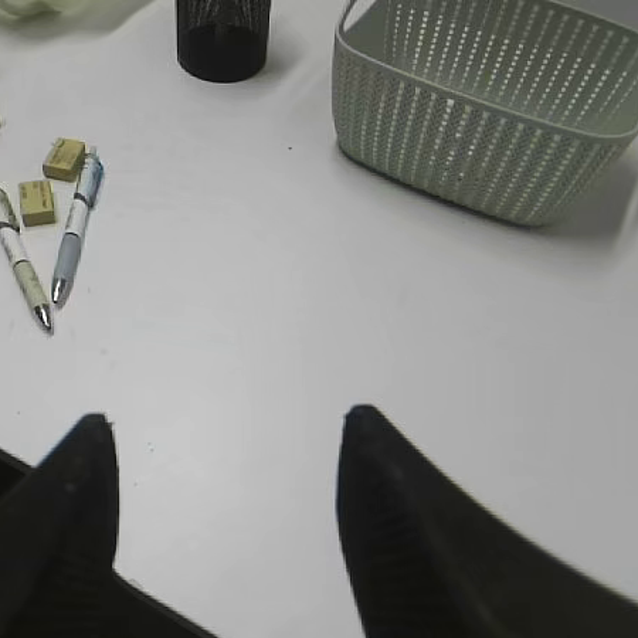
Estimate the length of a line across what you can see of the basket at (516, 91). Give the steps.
True span ≈ 18.7 cm
Edge pixels: (336, 43), (627, 144)
Span in pixels = √((627 − 336)² + (144 − 43)²) = 308 px
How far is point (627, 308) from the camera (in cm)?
44.4
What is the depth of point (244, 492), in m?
0.356
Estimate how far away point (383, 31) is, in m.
0.540
